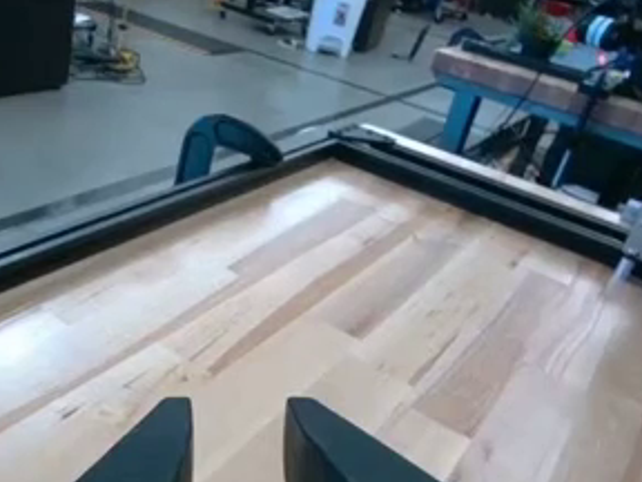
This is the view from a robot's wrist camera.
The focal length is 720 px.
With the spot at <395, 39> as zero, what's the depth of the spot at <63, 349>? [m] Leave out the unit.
-5.46
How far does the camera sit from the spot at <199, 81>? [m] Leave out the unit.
4.38
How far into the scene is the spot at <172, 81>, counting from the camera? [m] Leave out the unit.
4.24
